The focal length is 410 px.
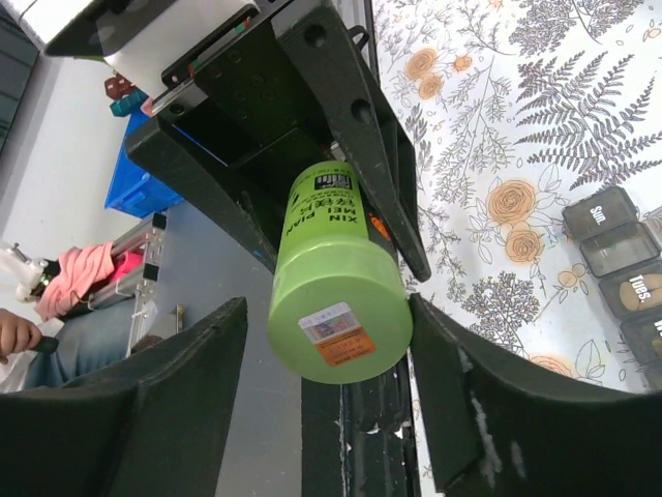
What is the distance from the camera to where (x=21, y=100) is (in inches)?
67.82

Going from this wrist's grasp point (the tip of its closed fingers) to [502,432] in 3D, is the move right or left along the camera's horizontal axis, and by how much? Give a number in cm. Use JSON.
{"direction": "right", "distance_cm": 3.0}

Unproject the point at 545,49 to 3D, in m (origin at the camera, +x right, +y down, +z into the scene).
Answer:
(0.192, -0.183, 0.361)

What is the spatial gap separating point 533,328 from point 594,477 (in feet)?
0.909

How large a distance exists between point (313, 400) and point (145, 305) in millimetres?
475

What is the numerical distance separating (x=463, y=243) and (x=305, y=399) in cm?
22.6

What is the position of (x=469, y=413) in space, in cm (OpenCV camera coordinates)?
(2.9, 3.4, 8.5)

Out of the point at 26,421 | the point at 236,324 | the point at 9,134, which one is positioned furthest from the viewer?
the point at 9,134

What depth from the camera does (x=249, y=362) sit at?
0.505m

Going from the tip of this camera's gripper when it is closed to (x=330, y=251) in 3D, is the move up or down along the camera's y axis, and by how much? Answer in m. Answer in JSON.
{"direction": "up", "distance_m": 0.020}

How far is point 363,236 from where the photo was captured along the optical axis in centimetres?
14.4

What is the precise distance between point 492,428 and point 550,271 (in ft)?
0.881

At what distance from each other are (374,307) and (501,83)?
34.0cm

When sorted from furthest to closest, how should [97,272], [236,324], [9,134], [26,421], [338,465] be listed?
1. [9,134]
2. [97,272]
3. [338,465]
4. [236,324]
5. [26,421]

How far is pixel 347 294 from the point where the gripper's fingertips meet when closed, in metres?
0.024

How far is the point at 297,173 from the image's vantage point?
21.3 cm

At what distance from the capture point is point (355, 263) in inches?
5.05

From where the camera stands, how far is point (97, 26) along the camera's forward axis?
0.126 metres

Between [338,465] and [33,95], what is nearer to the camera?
[338,465]

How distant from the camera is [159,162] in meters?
0.167

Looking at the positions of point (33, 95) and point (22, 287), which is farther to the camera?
point (33, 95)

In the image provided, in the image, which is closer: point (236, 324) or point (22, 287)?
point (236, 324)

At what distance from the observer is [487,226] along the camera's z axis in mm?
347

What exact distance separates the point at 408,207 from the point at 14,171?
202.5 cm

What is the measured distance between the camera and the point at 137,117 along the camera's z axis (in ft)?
2.923

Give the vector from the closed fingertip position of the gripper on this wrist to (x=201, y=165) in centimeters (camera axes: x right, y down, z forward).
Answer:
(-5.4, -5.6, 2.2)

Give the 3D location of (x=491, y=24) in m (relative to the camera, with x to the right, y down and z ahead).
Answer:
(0.163, -0.233, 0.410)
